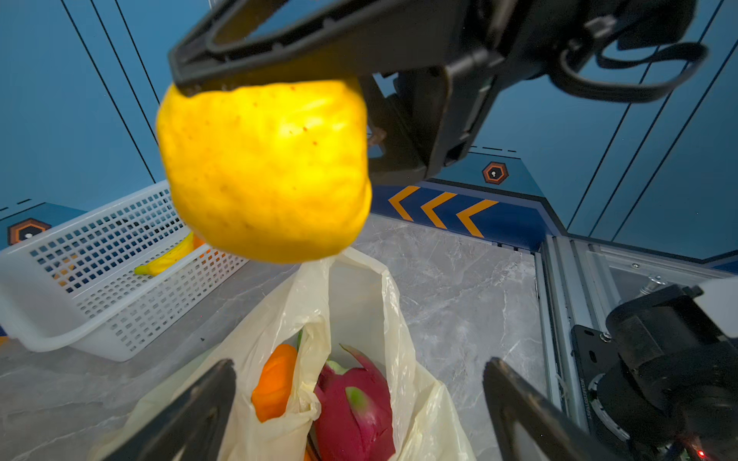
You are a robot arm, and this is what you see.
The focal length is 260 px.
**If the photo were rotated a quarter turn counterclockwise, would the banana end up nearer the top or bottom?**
bottom

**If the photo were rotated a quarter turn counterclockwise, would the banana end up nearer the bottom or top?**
bottom

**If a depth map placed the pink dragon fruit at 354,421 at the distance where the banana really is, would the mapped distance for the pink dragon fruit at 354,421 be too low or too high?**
too high

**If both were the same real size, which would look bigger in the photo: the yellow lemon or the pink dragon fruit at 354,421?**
the yellow lemon

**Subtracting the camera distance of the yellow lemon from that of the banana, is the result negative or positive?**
positive

